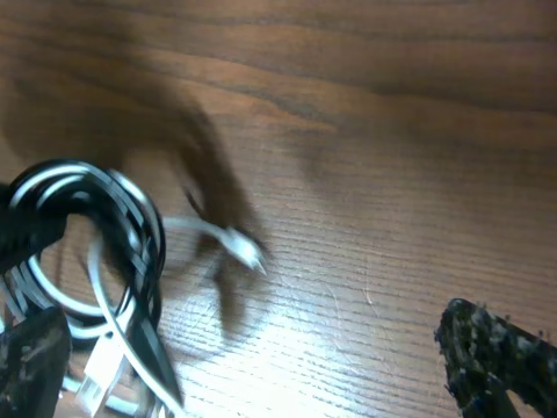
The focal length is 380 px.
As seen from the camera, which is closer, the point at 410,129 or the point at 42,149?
the point at 410,129

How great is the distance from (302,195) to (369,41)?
0.264 ft

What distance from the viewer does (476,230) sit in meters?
0.177

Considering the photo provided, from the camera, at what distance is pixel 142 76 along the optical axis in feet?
0.684

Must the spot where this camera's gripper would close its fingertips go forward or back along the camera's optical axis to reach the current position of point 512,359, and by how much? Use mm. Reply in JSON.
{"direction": "back", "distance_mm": 20}

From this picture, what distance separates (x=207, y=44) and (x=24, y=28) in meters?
0.128

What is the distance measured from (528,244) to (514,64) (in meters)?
0.079

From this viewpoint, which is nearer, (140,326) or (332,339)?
(140,326)

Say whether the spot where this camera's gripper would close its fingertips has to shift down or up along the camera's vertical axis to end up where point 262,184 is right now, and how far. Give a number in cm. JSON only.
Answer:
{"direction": "up", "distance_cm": 4.7}

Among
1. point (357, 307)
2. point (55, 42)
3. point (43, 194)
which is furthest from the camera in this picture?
point (55, 42)

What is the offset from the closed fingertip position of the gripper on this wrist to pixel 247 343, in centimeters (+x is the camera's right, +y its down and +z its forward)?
(-0.9, 3.7, 10.7)

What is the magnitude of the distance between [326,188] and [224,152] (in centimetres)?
5.7

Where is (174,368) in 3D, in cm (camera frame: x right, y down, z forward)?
(-6.0, 9.1, 21.1)

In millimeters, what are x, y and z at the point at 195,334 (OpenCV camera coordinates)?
(-47, 70, 207)

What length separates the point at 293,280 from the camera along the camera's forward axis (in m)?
0.195

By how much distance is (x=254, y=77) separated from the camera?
7.69 inches

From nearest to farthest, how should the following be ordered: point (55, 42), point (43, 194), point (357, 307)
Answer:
point (43, 194), point (357, 307), point (55, 42)

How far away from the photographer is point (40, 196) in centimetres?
16.2

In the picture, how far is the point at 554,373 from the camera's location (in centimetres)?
6.8

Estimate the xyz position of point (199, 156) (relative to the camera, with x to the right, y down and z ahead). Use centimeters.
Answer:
(-4.4, -2.9, 20.3)

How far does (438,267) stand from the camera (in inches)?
7.12

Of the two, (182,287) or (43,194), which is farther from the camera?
(182,287)

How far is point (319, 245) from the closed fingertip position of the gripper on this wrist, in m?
0.102

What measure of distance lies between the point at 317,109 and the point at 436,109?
0.055 meters

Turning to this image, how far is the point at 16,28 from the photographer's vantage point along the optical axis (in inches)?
8.89

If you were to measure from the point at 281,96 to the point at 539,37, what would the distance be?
11.4cm

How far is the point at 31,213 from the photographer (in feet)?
0.531
